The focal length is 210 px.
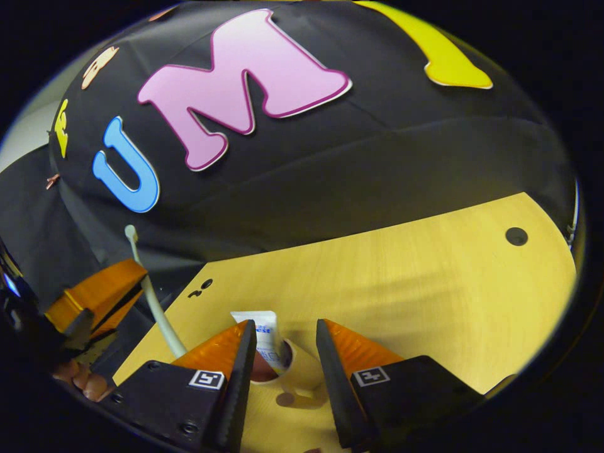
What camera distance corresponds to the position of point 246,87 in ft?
0.831

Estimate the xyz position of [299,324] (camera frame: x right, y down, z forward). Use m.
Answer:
(-0.001, 0.194, 0.317)

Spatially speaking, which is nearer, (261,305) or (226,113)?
(226,113)

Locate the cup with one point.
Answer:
(280, 365)

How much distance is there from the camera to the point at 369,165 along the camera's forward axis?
329 millimetres

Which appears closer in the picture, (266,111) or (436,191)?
(266,111)

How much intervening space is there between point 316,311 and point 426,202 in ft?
1.057

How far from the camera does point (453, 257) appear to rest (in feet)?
0.892

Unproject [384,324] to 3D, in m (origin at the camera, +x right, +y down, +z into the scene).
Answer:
(0.122, 0.157, 0.243)

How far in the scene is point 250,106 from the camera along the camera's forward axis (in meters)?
0.279

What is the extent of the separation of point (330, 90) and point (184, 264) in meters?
0.867

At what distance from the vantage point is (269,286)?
46.0 cm

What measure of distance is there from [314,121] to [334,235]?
300mm

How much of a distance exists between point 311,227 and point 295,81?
1.158ft

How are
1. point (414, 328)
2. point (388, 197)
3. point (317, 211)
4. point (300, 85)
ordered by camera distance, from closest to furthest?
point (414, 328) < point (300, 85) < point (388, 197) < point (317, 211)

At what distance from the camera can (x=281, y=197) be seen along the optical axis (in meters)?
0.415

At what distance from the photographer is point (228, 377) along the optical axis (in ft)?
0.218

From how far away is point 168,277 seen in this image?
76.4 centimetres

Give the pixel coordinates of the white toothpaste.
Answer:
(263, 336)
